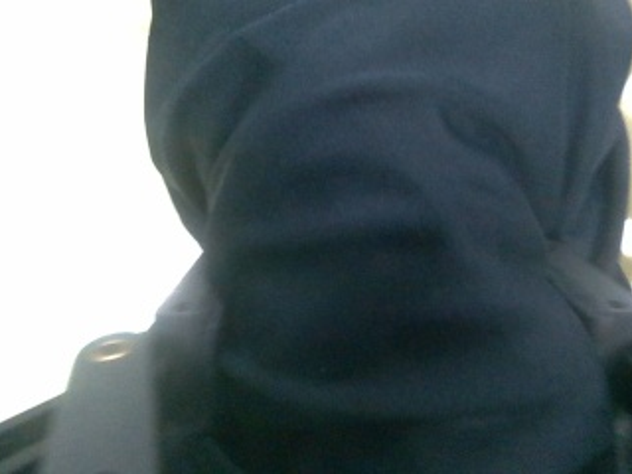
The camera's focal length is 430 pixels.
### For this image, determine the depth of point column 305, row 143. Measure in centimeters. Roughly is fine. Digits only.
7

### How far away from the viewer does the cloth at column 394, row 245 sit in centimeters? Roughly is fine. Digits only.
7

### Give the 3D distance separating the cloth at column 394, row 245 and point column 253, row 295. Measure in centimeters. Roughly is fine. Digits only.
3

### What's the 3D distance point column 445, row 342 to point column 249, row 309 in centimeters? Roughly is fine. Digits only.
3

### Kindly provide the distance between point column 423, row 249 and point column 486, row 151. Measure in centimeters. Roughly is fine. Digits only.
2

